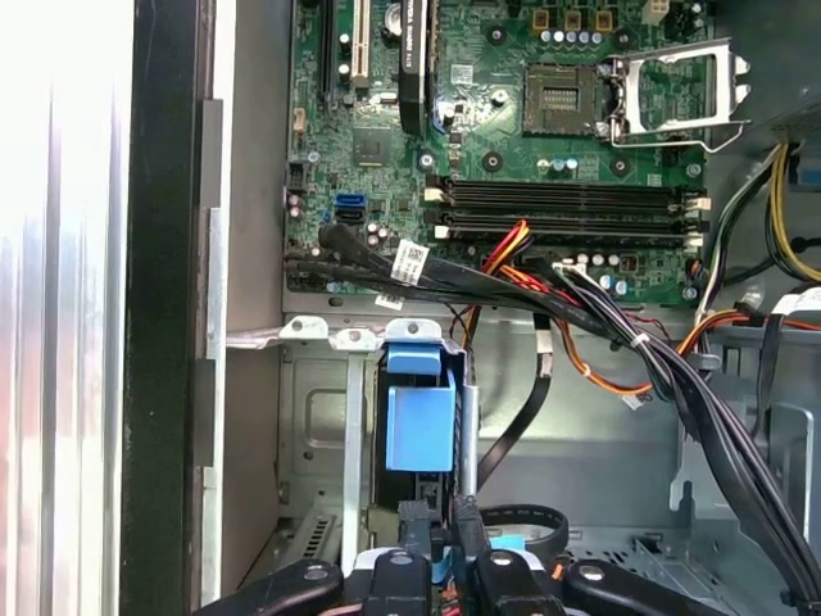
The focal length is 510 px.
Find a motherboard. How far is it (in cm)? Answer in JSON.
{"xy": [449, 118], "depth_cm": 29.5}
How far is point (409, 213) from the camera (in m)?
0.298
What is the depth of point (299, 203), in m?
0.295
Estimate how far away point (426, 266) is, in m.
0.227
